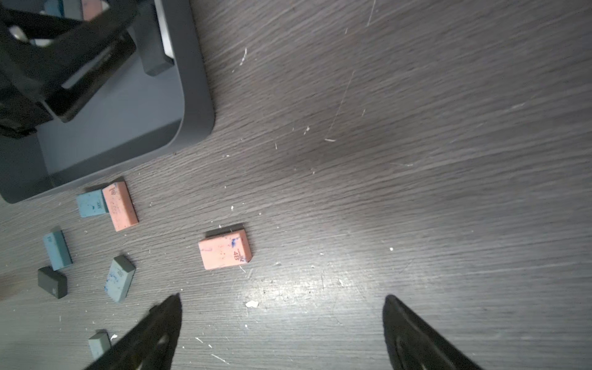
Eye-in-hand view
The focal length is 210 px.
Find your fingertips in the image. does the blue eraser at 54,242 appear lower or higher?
In the image, the blue eraser at 54,242 appears higher than the fingertips.

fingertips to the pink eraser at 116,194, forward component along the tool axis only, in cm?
Approx. 12.6 cm.

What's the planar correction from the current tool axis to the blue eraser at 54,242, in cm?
Go 30.8 cm left and 9.5 cm down.

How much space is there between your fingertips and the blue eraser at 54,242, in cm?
The blue eraser at 54,242 is 35.4 cm away.

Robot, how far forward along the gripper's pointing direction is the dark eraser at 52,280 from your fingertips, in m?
0.133 m forward.

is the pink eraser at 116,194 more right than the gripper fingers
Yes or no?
No

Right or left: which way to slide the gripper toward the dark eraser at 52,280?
Left, that's it.

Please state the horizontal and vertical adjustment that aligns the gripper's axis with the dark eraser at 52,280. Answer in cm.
Move 32.2 cm left and 14.6 cm down.

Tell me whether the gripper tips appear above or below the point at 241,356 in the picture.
The gripper tips appear above the point at 241,356 in the picture.

